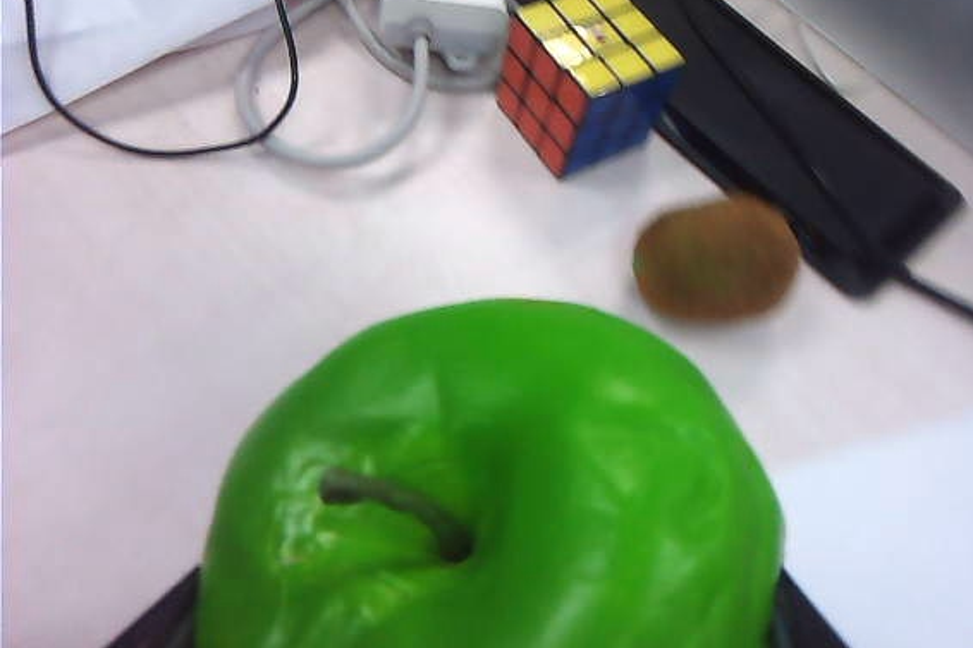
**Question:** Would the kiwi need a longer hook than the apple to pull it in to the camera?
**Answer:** yes

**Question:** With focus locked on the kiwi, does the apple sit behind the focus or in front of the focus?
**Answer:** in front of the focus

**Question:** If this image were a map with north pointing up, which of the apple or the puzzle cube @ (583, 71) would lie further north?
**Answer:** the puzzle cube

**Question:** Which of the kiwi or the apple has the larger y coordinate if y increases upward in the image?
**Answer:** the kiwi

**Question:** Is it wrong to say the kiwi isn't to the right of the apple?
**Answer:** yes

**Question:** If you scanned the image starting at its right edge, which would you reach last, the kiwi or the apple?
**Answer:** the apple

